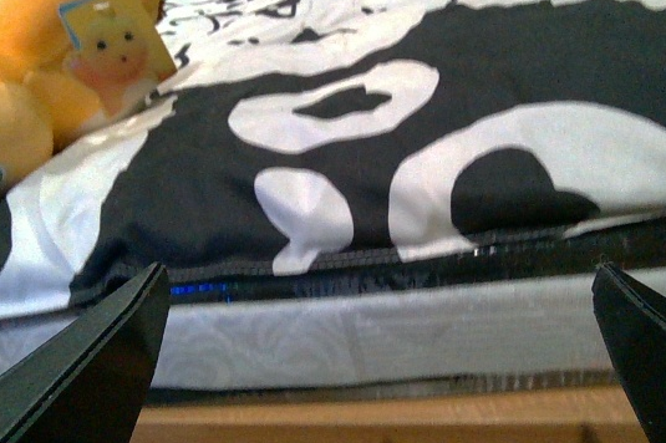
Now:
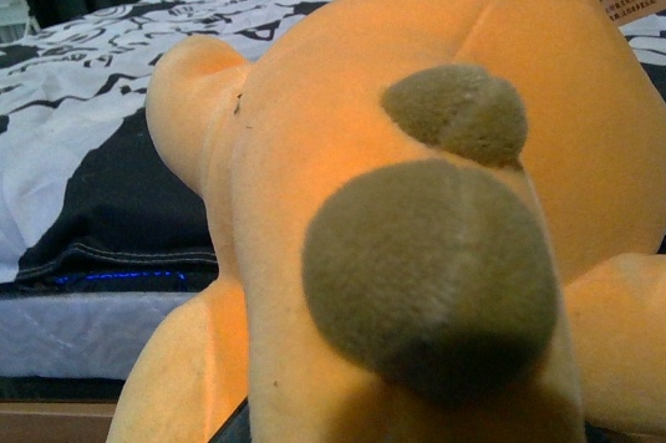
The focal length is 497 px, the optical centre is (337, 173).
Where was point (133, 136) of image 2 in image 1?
[158, 150]
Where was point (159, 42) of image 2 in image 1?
[185, 30]
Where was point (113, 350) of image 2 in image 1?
[170, 361]
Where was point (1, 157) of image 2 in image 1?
[39, 188]
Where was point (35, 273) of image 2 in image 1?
[86, 295]
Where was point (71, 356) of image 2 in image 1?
hidden
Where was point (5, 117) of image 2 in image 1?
hidden
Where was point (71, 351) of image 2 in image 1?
hidden
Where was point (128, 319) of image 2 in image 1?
[178, 332]
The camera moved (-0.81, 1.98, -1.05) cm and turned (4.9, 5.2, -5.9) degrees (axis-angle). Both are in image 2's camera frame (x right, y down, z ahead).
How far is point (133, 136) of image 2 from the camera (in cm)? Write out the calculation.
Match in image 1: (158, 150)
Lens distortion: small
Without the rotation = (158, 150) rotated by (-4.9, -5.2, 5.9) degrees = (107, 171)
Disparity in y = 171 - 136 = 35 px
Pixels from centre = 171 - 173 = -2 px
Depth = (focal length · move down - pixels from centre · move ahead) / disparity = (497 · 1.98 - (-2) · (-1.05)) / 35 = (984.06 - 2.1) / 35 = 981.96 / 35 = 28.1 cm
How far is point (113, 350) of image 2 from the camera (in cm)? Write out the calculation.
Match in image 1: (170, 361)
Lens distortion: small
Without the rotation = (170, 361) rotated by (-4.9, -5.2, 5.9) degrees = (88, 397)
Disparity in y = 397 - 350 = 47 px
Pixels from centre = 397 - 173 = 224 px
Depth = (focal length · move down - pixels from centre · move ahead) / disparity = (497 · 1.98 - 224 · (-1.05)) / 47 = (984.06 - (-235.2)) / 47 = 1219.26 / 47 = 25.9 cm
